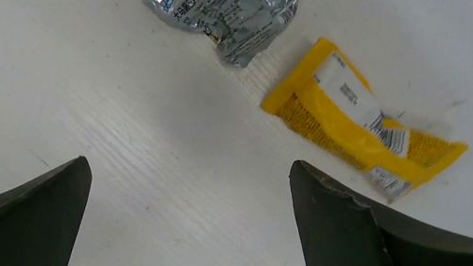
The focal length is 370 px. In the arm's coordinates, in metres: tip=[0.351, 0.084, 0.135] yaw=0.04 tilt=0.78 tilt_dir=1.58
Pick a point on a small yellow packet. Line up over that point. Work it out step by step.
Small yellow packet: at (326, 100)
Spot straight below the gripper: (192, 131)
Gap right in the image ≈ 0.089 m
Gap up in the image ≈ 0.024 m
Image right, in the arm's axes = (cos(yaw), sin(yaw)) = (cos(0.04), sin(0.04)) = (0.999, 0.040)
Image up, in the arm's axes = (-sin(yaw), cos(yaw)) = (-0.040, 0.999)
Move = gap right × image right + gap up × image up = 0.089 × (0.999, 0.040) + 0.024 × (-0.040, 0.999) = (0.088, 0.028) m
New position = tip + move = (0.351, 0.084) + (0.088, 0.028) = (0.439, 0.112) m
Distance to move = √(0.088² + 0.028²) = 0.092 m
Lined up to begin with (within 0.02 m)? 0.092 ≥ 0.02, so no
